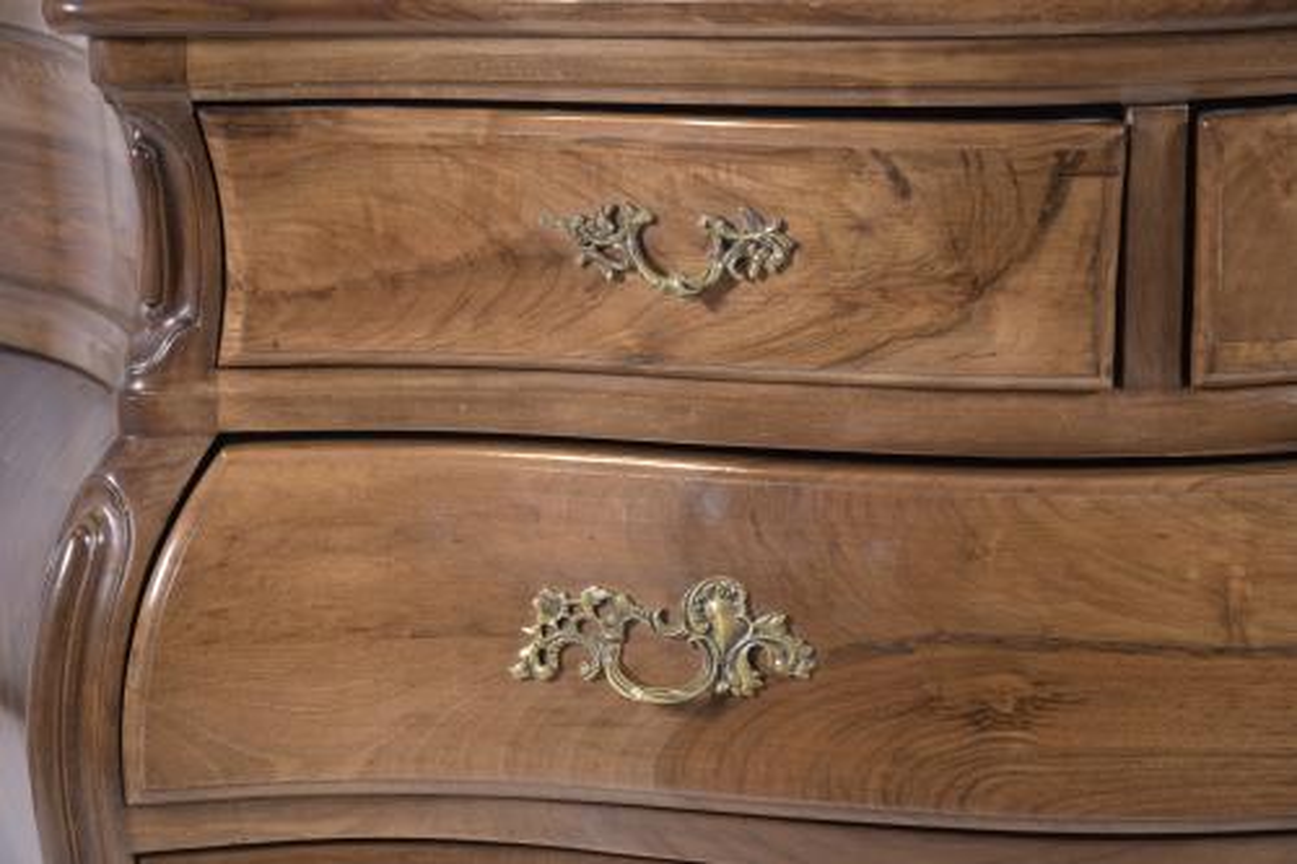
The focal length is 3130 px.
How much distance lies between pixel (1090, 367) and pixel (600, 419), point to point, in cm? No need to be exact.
24 centimetres

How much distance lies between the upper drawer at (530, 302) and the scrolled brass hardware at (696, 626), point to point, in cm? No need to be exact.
18 centimetres

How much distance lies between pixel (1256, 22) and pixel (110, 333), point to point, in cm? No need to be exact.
75 centimetres

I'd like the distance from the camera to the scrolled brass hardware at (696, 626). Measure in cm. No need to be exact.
155 centimetres

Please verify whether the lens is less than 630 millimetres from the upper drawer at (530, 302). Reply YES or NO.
NO

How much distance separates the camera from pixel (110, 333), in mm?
1860 millimetres

